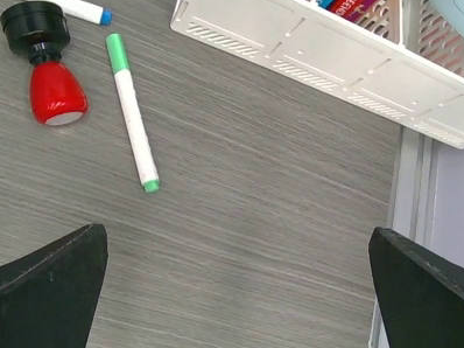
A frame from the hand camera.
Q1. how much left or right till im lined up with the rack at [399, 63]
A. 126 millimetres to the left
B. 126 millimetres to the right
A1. B. 126 millimetres to the right

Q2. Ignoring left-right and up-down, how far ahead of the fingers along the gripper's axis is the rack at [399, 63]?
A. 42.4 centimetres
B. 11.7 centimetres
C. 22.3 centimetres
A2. C. 22.3 centimetres

